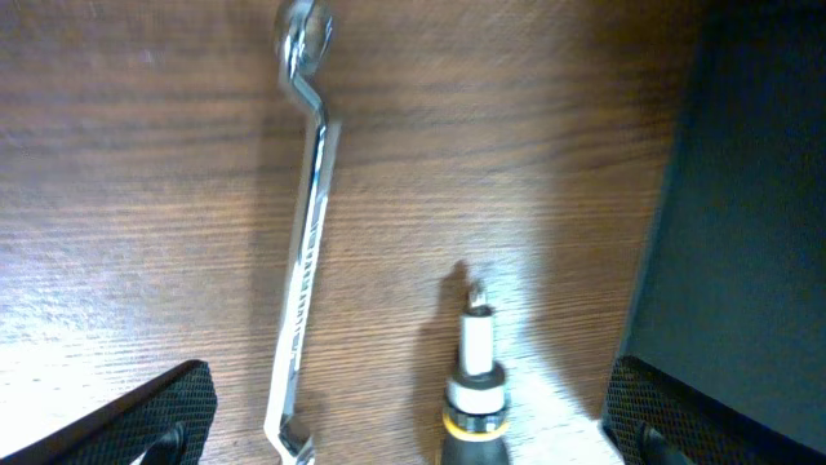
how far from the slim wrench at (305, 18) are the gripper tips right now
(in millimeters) 95
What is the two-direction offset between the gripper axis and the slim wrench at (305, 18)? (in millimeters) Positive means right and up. -28, 75
